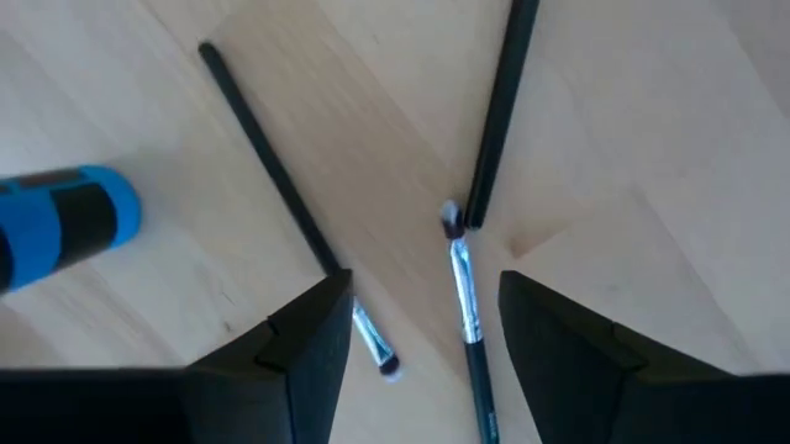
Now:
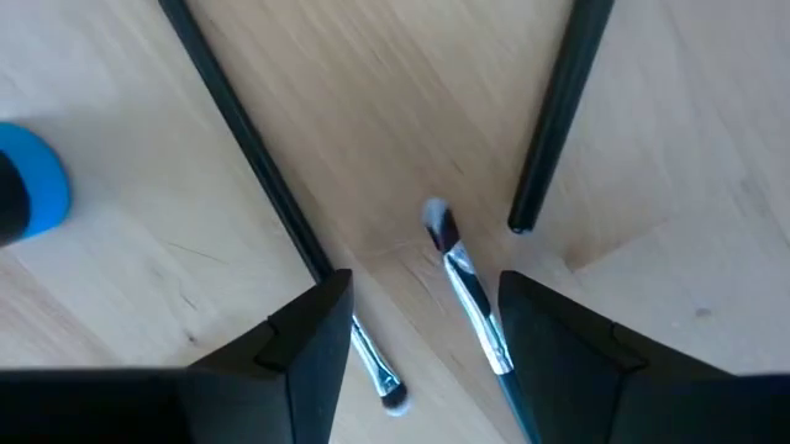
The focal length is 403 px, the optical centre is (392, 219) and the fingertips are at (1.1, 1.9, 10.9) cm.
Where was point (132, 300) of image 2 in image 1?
[183, 298]
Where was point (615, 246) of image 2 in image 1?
[545, 238]
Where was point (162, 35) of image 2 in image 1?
[214, 99]
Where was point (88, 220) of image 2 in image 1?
[152, 236]
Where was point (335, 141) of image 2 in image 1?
[332, 162]
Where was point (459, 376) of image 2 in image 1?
[439, 348]
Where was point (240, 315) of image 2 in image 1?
[267, 306]
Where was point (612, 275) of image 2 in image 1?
[546, 260]
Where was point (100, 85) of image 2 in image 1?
[166, 134]
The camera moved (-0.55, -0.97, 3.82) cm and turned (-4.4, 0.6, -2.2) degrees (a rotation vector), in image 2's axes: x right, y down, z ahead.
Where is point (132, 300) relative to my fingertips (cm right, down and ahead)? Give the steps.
In image 1: (183, 298)
Lens distortion: small
Without the rotation = (183, 298) rotated by (4.4, -0.6, 2.2) degrees = (178, 259)
Shift in x = 178 − 132 = 46 px
Pixels from centre = 178 − 392 = -214 px
Depth = (focal length × move right − pixels from centre × move ahead) ÷ shift = (403 × (-0.55) − (-214) × 3.82) ÷ 46 = (-221.65 − (-817.48)) ÷ 46 = 595.83 ÷ 46 = 13.0 cm
Right of the camera = (x − centre x) × depth ÷ focal length = (132 − 392) × 13.0 ÷ 403 = -8.4 cm
Down from the camera = (y − centre y) × depth ÷ focal length = (300 − 219) × 13.0 ÷ 403 = 2.6 cm
From the fingertips = (right, down, depth) − fingertips = (-8.4, 2.6, 13.0) − (1.1, 1.9, 10.9) = (-9.5, 0.7, 2.1) cm
Between the fingers? no
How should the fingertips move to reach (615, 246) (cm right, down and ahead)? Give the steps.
In image 1: (545, 238)
Lens distortion: small
Without the rotation = (545, 238) rotated by (4.4, -0.6, 2.2) degrees = (540, 213)
Shift in x = 540 − 615 = -75 px
Pixels from centre = 540 − 392 = 148 px
Depth = (focal length × move right − pixels from centre × move ahead) ÷ shift = (403 × (-0.55) − 148 × 3.82) ÷ (-75) = (-221.65 − 565.36) ÷ (-75) = -787.01 ÷ (-75) = 10.5 cm
Right of the camera = (x − centre x) × depth ÷ focal length = (615 − 392) × 10.5 ÷ 403 = 5.8 cm
Down from the camera = (y − centre y) × depth ÷ focal length = (246 − 219) × 10.5 ÷ 403 = 0.7 cm
From the fingertips = (right, down, depth) − fingertips = (5.8, 0.7, 10.5) − (1.1, 1.9, 10.9) = (4.7, -1.2, -0.4) cm
Between the fingers? maybe
